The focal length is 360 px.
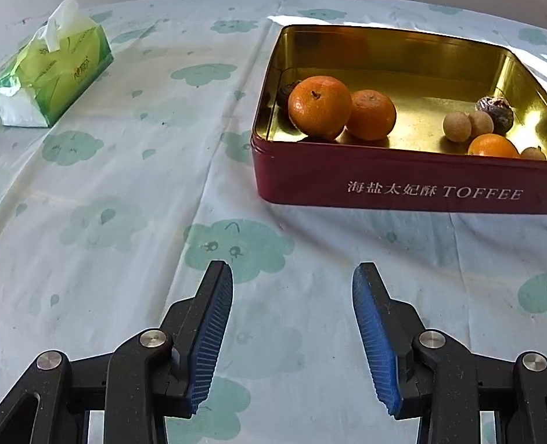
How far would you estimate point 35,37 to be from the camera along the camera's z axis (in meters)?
0.29

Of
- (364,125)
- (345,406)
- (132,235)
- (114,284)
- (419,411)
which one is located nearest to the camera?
(419,411)

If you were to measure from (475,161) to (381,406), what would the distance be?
0.474 feet

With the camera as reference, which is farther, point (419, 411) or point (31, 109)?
point (31, 109)

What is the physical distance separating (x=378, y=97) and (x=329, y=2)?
307mm

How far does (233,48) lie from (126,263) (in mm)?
282

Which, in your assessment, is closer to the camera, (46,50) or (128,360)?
(128,360)

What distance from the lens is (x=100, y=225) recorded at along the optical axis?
0.757 feet

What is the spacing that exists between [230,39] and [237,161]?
22.0 cm

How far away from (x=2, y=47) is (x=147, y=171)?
105.6 cm

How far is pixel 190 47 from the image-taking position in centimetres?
38.4

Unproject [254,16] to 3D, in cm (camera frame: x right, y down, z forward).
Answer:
(-2.9, -28.2, 43.4)

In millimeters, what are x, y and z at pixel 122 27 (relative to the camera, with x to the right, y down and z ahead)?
(-237, -289, 453)

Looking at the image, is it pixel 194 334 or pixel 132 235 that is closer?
pixel 194 334

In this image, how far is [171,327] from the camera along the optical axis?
8.7cm

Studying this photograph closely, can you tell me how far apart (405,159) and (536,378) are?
0.493 ft

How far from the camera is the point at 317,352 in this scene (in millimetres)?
175

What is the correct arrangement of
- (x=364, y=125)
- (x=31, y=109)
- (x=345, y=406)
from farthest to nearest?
1. (x=31, y=109)
2. (x=364, y=125)
3. (x=345, y=406)

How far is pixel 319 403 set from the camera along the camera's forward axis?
6.25 inches

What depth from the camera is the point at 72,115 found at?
31.4cm

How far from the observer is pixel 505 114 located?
248mm

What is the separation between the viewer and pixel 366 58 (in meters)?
0.32

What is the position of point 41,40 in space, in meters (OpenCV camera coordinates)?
(-0.257, -0.186, 0.290)
